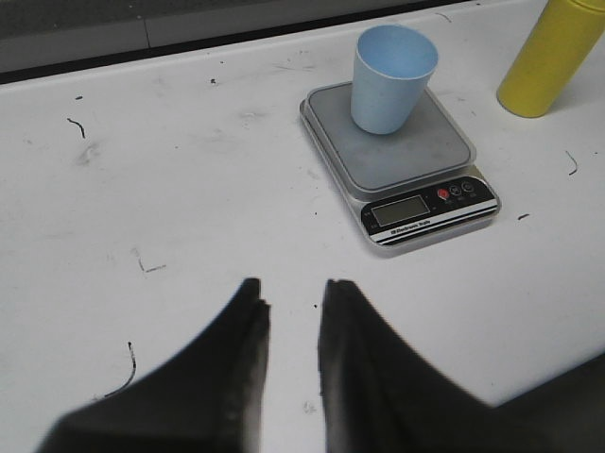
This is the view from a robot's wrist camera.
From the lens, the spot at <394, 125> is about 0.460 m away.
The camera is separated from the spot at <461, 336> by 0.398 m.
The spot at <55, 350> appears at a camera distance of 0.360 m.
